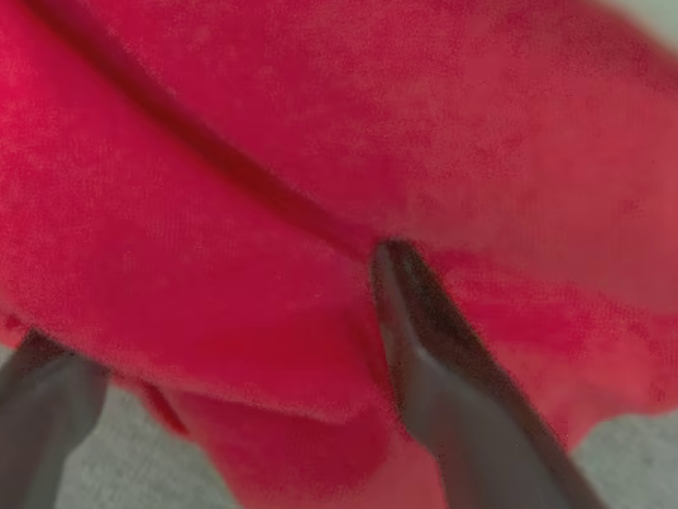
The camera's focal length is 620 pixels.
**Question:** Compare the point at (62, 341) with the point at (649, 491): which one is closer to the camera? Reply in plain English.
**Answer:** the point at (62, 341)

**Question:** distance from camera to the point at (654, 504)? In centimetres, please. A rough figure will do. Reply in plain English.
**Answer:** I'd say 15 centimetres.

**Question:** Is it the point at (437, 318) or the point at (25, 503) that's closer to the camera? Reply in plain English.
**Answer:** The point at (25, 503), by the look of it.

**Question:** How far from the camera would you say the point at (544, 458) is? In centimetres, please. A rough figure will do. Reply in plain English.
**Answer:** 7 centimetres, roughly.

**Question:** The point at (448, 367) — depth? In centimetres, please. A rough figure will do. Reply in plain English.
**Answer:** Depth: 8 centimetres.

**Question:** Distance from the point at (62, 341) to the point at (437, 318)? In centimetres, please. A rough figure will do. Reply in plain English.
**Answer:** Estimated: 5 centimetres.

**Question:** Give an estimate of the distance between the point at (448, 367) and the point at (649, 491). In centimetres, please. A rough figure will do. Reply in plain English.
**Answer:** That's roughly 9 centimetres.

